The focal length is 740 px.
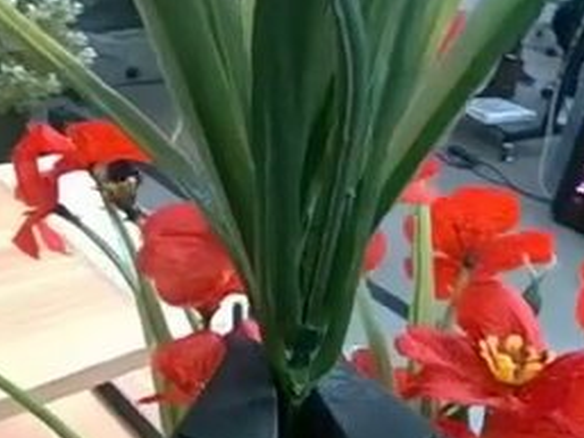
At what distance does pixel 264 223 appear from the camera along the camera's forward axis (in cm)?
8.8

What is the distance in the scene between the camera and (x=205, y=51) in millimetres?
85

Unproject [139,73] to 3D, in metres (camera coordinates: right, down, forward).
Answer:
(-0.753, -0.707, 3.576)

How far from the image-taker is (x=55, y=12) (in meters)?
0.68

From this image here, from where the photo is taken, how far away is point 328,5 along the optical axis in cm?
8.1

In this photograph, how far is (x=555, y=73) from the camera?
3.55 metres

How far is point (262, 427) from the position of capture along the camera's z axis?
7.5cm

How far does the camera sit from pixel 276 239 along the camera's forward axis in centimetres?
8.9

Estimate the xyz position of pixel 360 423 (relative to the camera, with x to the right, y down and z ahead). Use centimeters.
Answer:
(0.7, 2.2, 7.8)

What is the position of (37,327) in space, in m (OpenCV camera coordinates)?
(-0.107, 0.046, 0.298)

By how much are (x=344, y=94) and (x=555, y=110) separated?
3.46 meters

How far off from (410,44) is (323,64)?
11mm

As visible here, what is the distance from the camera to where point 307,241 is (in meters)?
0.09

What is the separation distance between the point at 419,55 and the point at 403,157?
12mm

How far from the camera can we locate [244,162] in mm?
88
